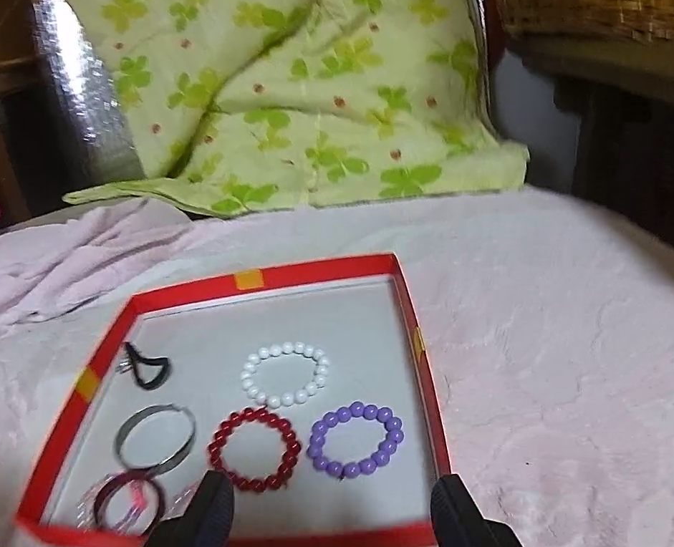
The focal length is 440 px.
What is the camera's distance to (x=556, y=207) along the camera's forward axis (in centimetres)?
55.4

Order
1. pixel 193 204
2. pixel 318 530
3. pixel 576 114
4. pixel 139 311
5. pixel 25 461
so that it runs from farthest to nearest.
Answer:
pixel 576 114
pixel 193 204
pixel 139 311
pixel 25 461
pixel 318 530

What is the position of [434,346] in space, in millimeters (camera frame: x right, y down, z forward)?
(74, 54, 326)

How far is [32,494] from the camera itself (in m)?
0.21

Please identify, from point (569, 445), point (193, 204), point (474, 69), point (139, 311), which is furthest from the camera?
point (474, 69)

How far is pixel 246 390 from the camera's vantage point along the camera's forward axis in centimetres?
30.0

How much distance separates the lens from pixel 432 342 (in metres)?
0.33

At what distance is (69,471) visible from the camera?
251mm

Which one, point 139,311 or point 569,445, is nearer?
point 569,445

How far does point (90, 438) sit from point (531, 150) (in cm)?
100.7

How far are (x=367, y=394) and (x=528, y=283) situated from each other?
0.21 metres

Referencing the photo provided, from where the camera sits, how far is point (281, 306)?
0.39 metres

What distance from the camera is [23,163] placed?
832 mm

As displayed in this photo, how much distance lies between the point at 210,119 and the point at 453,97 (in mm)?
467

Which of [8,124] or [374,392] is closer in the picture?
[374,392]

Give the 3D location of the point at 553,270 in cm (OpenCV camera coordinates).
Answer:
(21.7, -1.1, 40.9)

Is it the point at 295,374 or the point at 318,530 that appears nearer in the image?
the point at 318,530

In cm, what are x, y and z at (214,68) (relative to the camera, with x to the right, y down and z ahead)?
(-22.7, -40.6, 76.5)

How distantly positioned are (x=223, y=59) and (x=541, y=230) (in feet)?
2.10

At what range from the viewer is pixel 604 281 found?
1.259 ft

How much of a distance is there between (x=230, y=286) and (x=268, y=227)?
0.19 meters

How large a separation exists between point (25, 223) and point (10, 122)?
1.009 feet

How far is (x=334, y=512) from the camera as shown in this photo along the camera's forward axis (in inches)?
8.26
